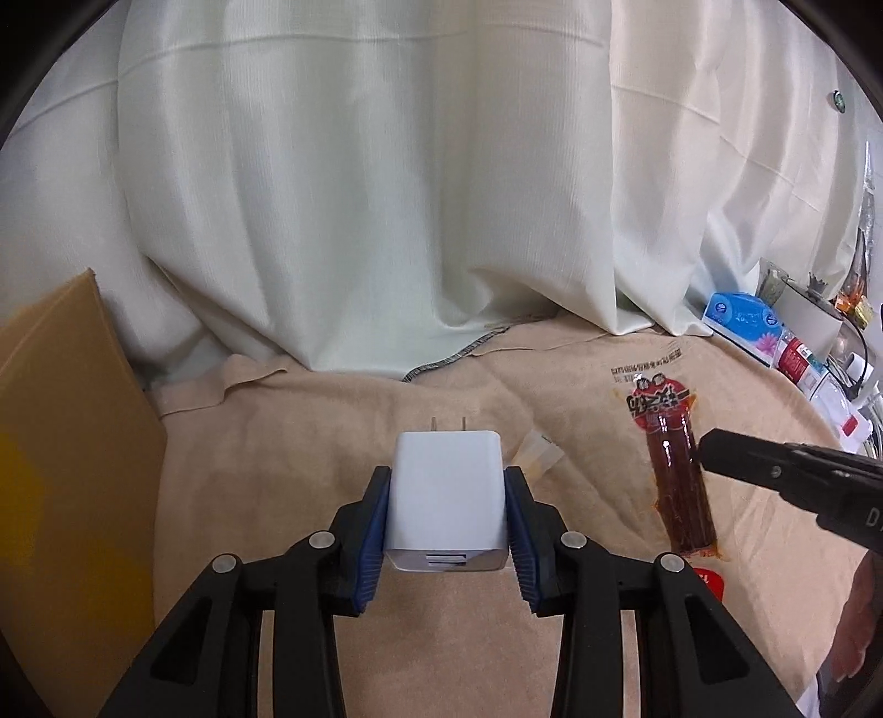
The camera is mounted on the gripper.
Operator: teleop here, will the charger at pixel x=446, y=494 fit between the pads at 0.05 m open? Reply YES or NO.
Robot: YES
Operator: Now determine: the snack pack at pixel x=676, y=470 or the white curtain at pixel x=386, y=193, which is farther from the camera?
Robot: The white curtain
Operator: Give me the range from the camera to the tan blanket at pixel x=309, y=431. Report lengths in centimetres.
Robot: ~24.3 cm
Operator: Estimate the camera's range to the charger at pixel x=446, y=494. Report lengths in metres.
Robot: ~0.103 m
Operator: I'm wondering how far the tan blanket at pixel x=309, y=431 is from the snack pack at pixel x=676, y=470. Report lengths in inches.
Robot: ~9.4 in
